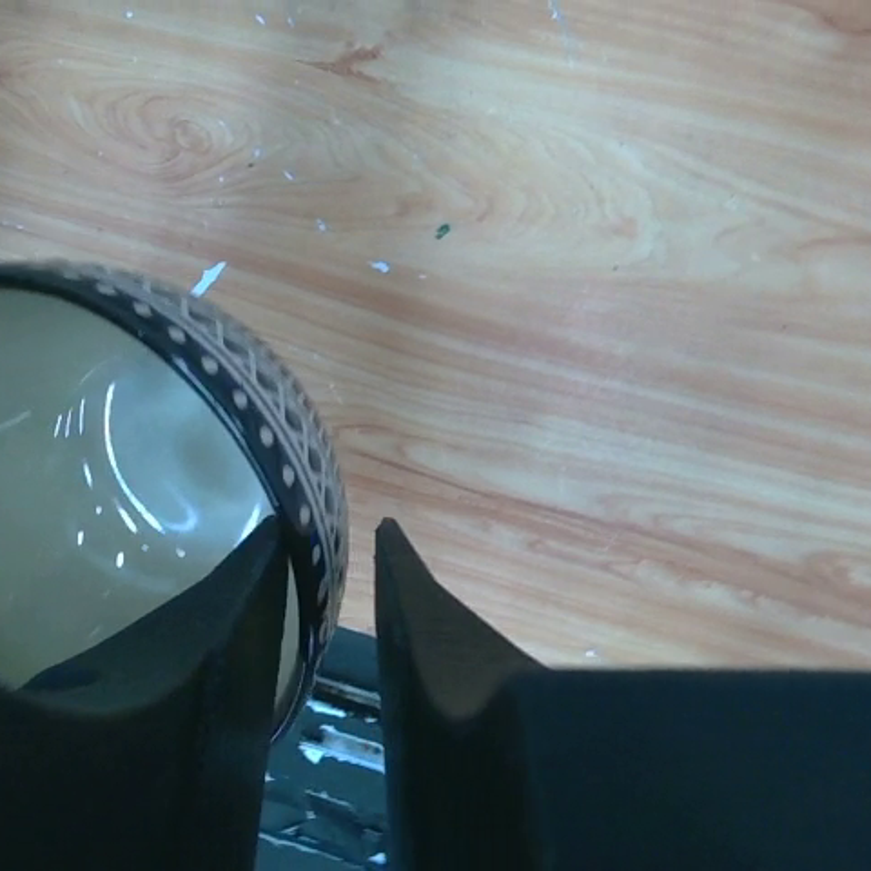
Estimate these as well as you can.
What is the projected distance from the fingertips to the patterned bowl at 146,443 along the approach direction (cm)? around 3.2 centimetres
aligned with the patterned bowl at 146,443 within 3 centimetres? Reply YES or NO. NO
